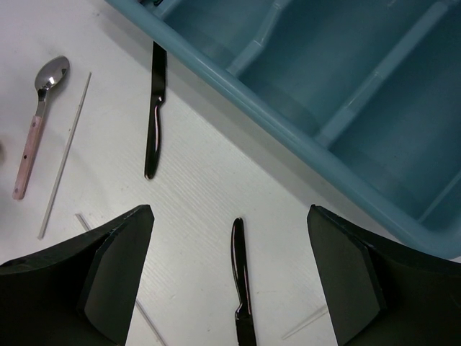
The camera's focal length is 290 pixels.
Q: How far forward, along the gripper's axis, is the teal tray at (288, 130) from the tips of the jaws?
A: 4.1 inches
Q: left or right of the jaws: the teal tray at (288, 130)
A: right
